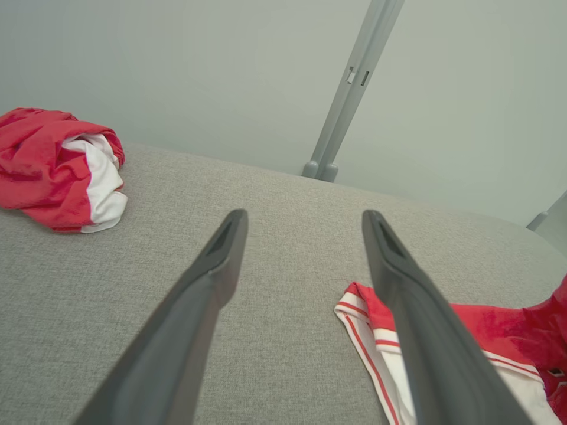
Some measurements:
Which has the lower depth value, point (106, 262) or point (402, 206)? point (106, 262)
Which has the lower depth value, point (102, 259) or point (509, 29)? point (102, 259)
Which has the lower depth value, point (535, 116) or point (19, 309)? point (19, 309)
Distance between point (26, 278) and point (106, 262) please 5.1 cm
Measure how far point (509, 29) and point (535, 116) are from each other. 29.4 cm
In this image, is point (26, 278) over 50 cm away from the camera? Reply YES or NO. NO
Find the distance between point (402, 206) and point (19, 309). 46.4 cm
